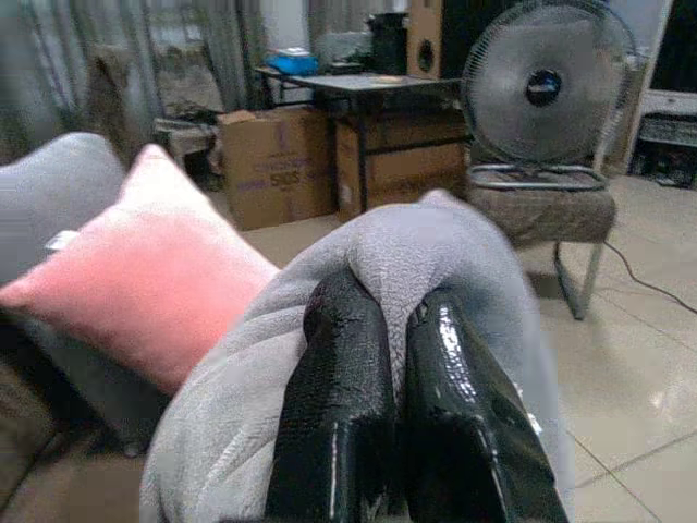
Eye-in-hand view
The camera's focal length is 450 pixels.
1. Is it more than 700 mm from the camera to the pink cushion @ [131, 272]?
no
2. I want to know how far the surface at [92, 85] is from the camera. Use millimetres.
1266 mm
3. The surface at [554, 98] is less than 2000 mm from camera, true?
yes
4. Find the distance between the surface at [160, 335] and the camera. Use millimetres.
488 mm
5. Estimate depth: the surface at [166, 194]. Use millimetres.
585 mm
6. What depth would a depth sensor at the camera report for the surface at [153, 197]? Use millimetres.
566 mm
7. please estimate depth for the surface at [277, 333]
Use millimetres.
108 mm
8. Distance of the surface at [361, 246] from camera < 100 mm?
yes
